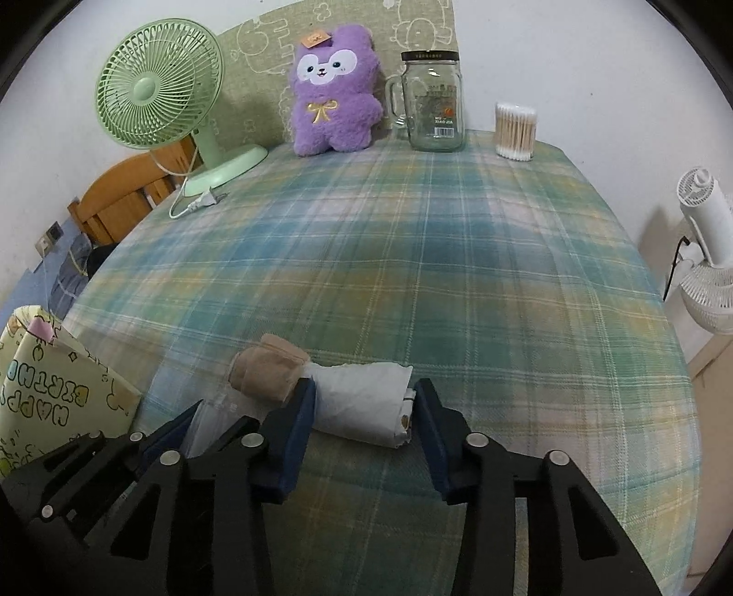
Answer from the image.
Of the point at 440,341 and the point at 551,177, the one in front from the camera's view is the point at 440,341.
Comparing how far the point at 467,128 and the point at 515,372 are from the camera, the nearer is the point at 515,372.
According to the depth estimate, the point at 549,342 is 13 cm from the camera.
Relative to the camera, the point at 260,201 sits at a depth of 29 cm.
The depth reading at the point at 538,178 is 25 cm.
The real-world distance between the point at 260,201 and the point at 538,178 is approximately 32 cm.
